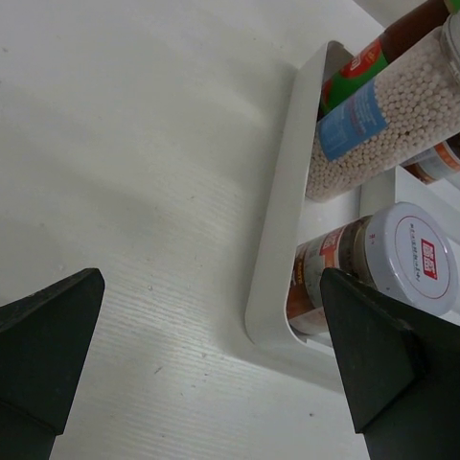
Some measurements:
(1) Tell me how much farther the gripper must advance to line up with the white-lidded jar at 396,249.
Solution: ~2.9 centimetres
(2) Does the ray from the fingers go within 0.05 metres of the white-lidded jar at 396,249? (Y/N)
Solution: N
